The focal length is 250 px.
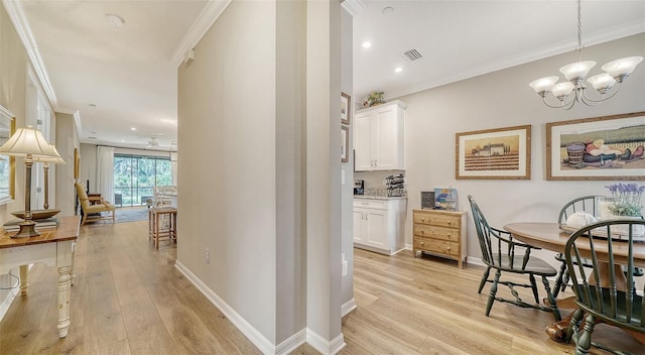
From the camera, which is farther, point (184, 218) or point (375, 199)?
point (375, 199)

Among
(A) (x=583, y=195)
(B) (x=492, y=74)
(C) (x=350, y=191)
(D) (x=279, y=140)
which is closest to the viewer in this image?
(D) (x=279, y=140)

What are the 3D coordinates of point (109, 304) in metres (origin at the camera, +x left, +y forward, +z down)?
(1.91, 2.20, 1.13)

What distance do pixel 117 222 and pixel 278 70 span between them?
725 cm

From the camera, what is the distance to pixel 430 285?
2650 millimetres

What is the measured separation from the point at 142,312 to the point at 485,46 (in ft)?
14.3

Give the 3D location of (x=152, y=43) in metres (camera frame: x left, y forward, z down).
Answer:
(1.98, 2.86, -1.55)

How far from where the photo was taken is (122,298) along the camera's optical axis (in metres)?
2.31

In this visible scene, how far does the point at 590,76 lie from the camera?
2.65 metres

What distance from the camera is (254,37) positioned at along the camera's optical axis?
1776 millimetres

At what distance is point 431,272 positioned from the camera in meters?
3.02

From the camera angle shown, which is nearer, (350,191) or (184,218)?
(350,191)

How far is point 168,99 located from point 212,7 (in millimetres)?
3080

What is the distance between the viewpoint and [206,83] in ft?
8.07

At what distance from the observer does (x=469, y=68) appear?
3320 mm

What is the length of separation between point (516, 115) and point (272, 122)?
317 cm

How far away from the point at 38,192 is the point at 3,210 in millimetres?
2315

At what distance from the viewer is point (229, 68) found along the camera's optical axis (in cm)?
210

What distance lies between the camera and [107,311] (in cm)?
208

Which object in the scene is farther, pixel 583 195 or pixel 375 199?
pixel 375 199

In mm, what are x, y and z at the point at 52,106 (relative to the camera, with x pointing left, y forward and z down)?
(5438, 4949, -1433)

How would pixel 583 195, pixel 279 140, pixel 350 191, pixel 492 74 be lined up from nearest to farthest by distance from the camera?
pixel 279 140
pixel 350 191
pixel 583 195
pixel 492 74

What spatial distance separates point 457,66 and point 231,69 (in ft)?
9.48
